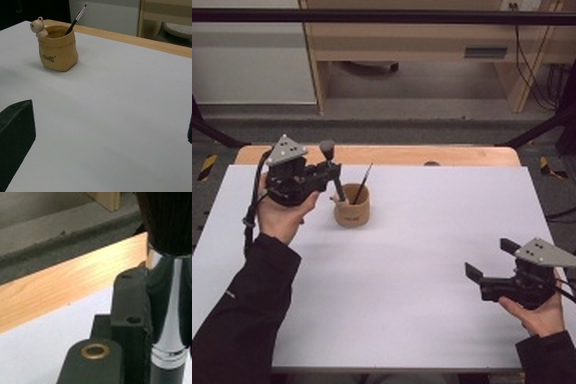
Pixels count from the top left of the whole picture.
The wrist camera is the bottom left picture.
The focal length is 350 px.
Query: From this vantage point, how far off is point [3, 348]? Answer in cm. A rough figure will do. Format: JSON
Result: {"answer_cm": 37}
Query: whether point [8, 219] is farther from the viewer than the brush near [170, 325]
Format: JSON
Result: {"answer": true}
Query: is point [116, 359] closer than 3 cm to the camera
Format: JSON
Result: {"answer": false}
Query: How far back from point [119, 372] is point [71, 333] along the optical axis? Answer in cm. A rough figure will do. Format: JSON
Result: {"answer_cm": 32}
